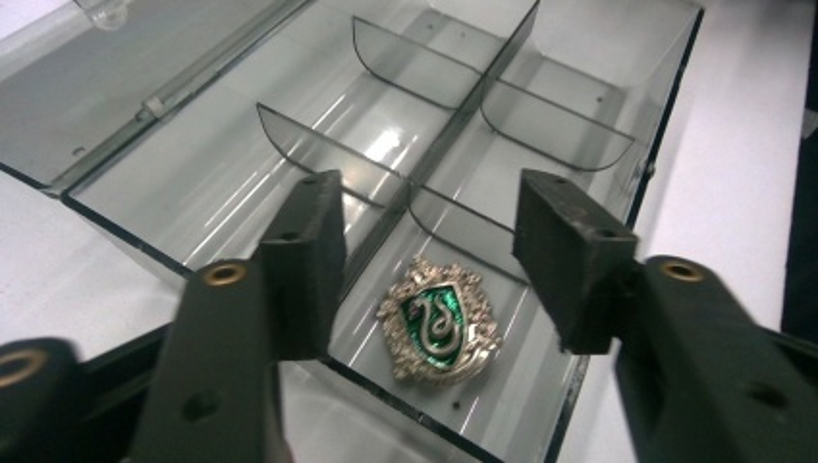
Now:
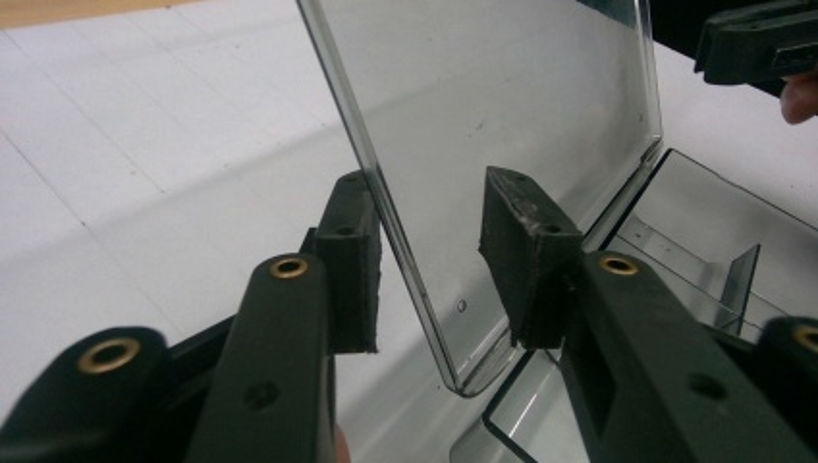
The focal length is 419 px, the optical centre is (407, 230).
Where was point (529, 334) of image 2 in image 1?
on the gripper
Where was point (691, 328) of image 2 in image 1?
on the gripper
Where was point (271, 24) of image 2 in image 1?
out of view
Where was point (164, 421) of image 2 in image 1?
on the gripper
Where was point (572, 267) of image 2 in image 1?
on the gripper
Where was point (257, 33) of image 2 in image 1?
out of view
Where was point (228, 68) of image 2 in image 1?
out of view
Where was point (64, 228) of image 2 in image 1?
out of view
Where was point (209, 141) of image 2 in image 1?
out of view
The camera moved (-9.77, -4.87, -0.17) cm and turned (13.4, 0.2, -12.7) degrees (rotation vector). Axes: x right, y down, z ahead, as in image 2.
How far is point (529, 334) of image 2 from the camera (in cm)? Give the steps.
Same point in image 1: it moves with the camera, so can't triangulate
Estimated depth ≈ 7.5 cm
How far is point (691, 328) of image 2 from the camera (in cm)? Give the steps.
Same point in image 1: it moves with the camera, so can't triangulate
Estimated depth ≈ 5.4 cm
